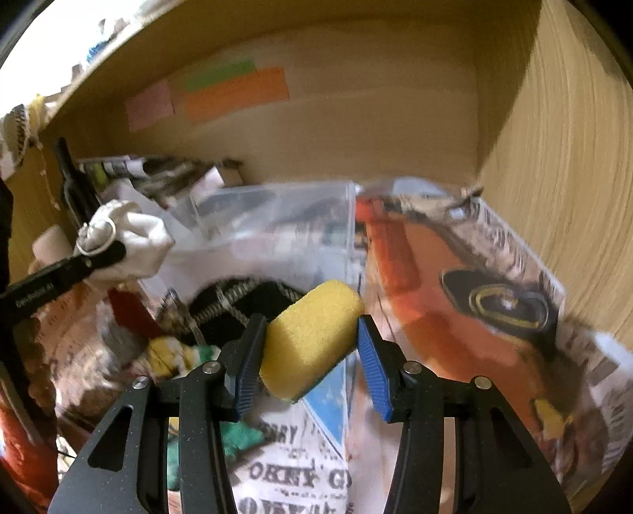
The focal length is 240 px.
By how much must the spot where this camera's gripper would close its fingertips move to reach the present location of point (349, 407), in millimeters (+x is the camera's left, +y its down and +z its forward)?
(-26, 63, 15)

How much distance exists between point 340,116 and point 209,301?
1.087 ft

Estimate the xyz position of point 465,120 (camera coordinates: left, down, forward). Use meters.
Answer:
(-0.252, -0.231, 0.287)

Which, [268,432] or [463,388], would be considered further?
[268,432]

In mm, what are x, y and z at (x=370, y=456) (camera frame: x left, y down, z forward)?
(-37, 118, 110)

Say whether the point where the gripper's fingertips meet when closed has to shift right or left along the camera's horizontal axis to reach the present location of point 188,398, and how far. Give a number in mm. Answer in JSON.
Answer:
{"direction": "left", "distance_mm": 36}

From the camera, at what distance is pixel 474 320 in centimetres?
18.4

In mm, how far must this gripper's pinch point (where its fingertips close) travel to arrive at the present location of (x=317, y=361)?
30

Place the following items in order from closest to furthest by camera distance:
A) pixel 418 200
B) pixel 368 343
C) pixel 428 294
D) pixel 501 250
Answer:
pixel 368 343 → pixel 428 294 → pixel 501 250 → pixel 418 200

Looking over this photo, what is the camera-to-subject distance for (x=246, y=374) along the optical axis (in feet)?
0.244

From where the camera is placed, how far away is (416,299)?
224 millimetres

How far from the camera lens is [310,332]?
0.348 feet

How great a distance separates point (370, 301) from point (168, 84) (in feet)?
1.726

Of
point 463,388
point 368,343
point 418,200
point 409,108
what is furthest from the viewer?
point 418,200

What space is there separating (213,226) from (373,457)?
38.5 centimetres

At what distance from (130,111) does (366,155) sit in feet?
1.730

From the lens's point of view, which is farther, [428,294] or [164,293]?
[164,293]

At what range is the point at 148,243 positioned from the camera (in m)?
0.160

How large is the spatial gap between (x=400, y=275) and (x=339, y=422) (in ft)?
0.563

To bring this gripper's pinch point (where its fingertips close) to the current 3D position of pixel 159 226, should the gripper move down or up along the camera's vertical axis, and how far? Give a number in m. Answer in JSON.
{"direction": "up", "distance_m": 0.066}

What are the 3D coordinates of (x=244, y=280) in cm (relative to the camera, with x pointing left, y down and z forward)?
(5.3, 1.5, 19.3)

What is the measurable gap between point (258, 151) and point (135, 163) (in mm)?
224

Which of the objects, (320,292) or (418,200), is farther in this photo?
(418,200)

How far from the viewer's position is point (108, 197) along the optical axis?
1.005 ft

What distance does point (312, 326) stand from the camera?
10.8cm

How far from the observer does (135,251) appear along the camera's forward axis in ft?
0.509

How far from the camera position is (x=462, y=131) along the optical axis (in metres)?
0.301
